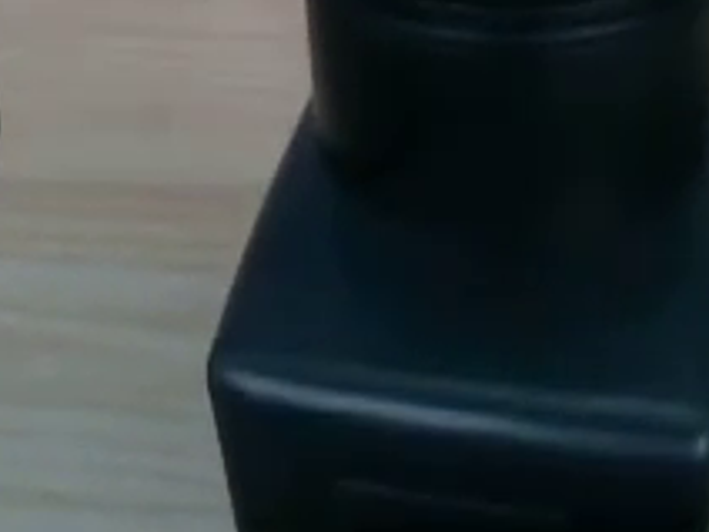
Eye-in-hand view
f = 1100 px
Compare the depth of the surface at (8, 289) and the surface at (463, 336); which is closer to the camera?
the surface at (463, 336)
What's the depth of the surface at (443, 433) in this frame? (Unit: cm)
7.0 cm
Does the camera see the surface at (336, 439) at a greater distance than the surface at (38, 463)?
no
Estimate how far from the lens the surface at (570, 349) is. (Unit: cm)
7.0 cm
depth of the surface at (148, 399)
(Unit: cm)
20.8 cm
